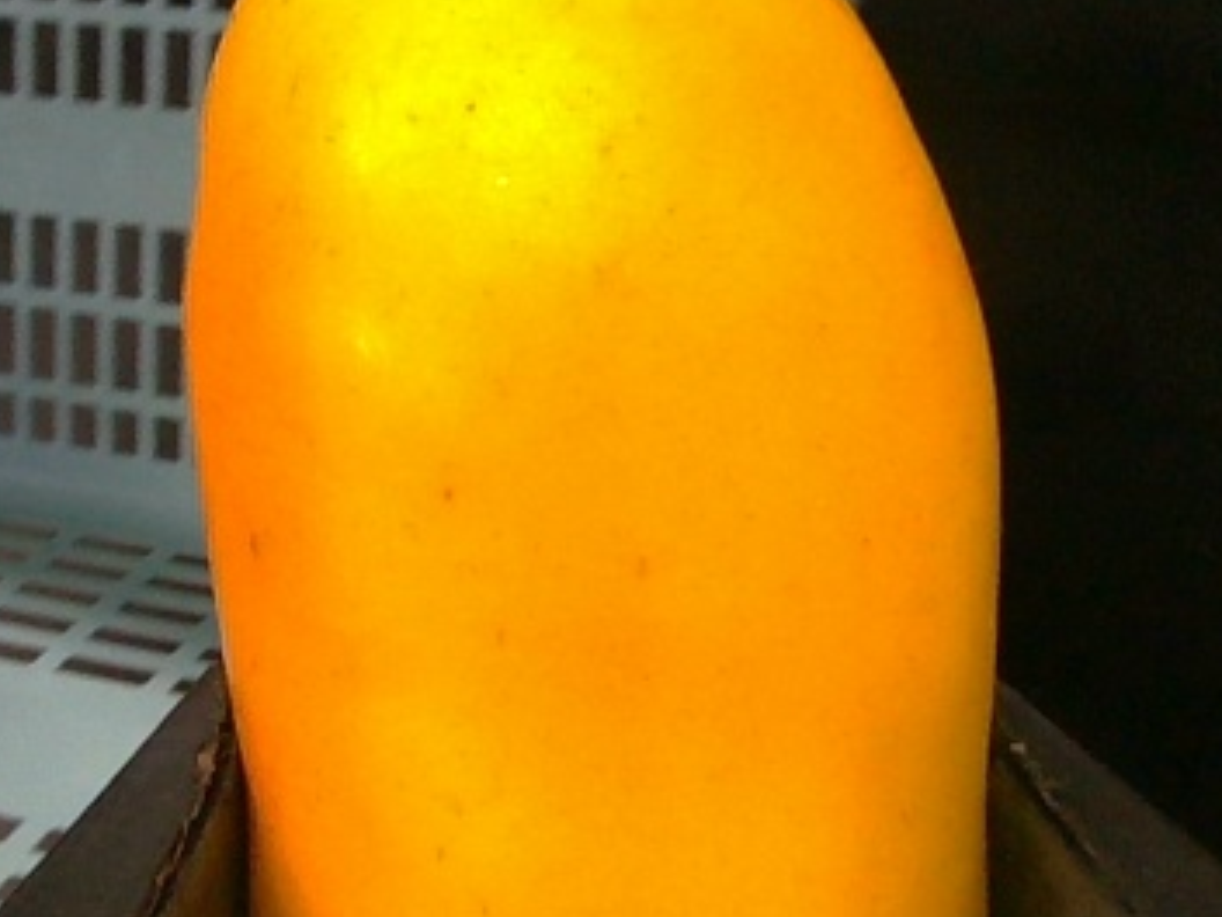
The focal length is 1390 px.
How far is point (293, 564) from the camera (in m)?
0.074
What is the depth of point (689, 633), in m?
0.070
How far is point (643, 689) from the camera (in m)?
0.070
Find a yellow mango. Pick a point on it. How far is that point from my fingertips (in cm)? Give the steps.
Where the fingertips would meet: at (566, 702), depth: about 10.0 cm
Yellow mango: at (588, 342), depth: about 6.9 cm
Ahead = object depth - fingertip depth = 6.9 - 10.0 = -3.1 cm
Right of the fingertips: about -0.1 cm
Down from the fingertips: about -2.5 cm
Total distance = sqrt(ahead^2 + right^2 + down^2) = sqrt((-3.1)^2 + (-0.1)^2 + (-2.5)^2) = 4.0 cm
